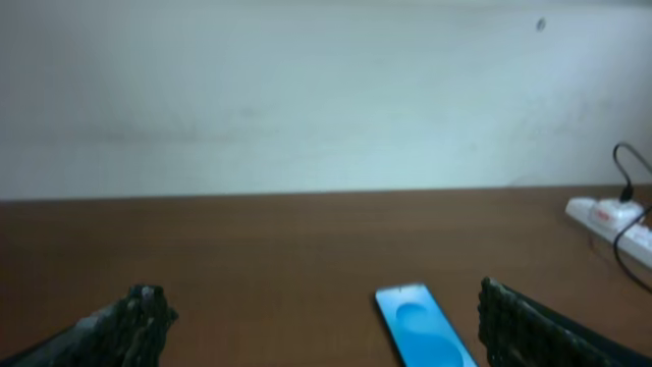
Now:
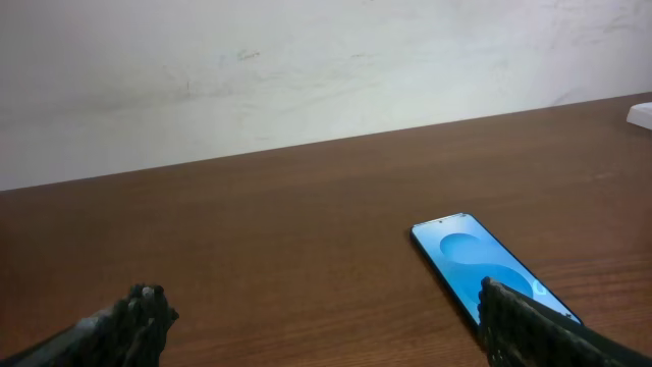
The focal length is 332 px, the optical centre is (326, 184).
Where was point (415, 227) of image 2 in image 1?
[378, 292]
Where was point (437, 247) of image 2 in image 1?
[394, 313]
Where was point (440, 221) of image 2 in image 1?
[399, 290]
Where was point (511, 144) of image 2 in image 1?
[470, 220]
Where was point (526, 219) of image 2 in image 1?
[469, 296]
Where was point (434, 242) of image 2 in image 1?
[392, 308]
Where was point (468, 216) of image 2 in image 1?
[422, 288]
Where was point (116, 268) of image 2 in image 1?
[112, 298]
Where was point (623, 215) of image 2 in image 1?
[544, 302]
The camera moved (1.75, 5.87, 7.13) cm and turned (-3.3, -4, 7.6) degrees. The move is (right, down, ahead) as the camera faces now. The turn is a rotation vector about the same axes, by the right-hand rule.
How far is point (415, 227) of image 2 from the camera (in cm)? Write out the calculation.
In image 1: (378, 292)
Lens distortion: small
With the camera's turn undone = (378, 292) rotated by (3.3, 4, -7.6) degrees = (414, 263)
Parallax in y = 263 - 227 = 36 px
Pixels from centre = 263 - 184 = 79 px
Depth = (focal length * move down - pixels from centre * move ahead) / parallax = (332 * 5.87 - 79 * 7.13) / 36 = (1948.84 - 563.27) / 36 = 1385.57 / 36 = 38.5 cm
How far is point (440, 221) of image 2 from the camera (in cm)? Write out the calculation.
In image 1: (399, 290)
Lens distortion: small
With the camera's turn undone = (399, 290) rotated by (3.3, 4, -7.6) degrees = (435, 259)
Parallax in y = 259 - 221 = 38 px
Pixels from centre = 259 - 184 = 75 px
Depth = (focal length * move down - pixels from centre * move ahead) / parallax = (332 * 5.87 - 75 * 7.13) / 38 = (1948.84 - 534.75) / 38 = 1414.09 / 38 = 37.2 cm
